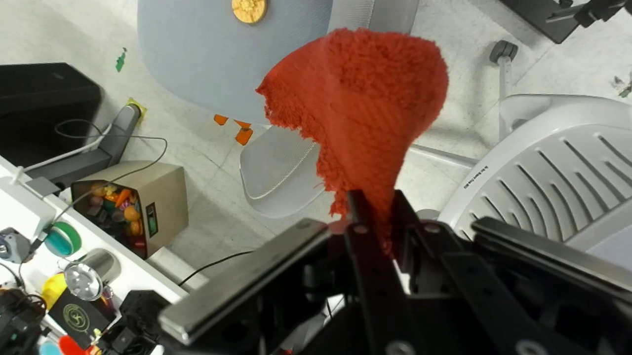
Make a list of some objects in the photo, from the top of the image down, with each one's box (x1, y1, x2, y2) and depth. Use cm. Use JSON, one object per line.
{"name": "white plastic chair", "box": [240, 0, 419, 218], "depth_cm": 44.3}
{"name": "gray office chair", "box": [138, 0, 419, 217], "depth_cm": 82.7}
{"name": "white plastic chair", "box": [413, 60, 632, 269], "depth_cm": 54.3}
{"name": "black box", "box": [0, 63, 102, 167], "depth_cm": 116.9}
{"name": "orange plastic piece", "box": [236, 128, 253, 145], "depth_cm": 137.9}
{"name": "cardboard box", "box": [71, 161, 189, 258], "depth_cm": 133.2}
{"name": "round yellow object", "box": [124, 206, 141, 222], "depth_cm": 131.7}
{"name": "green tape roll", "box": [44, 222, 81, 257], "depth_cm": 83.5}
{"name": "metal cup", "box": [64, 248, 121, 301], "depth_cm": 78.5}
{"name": "black box", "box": [48, 288, 116, 350], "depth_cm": 85.7}

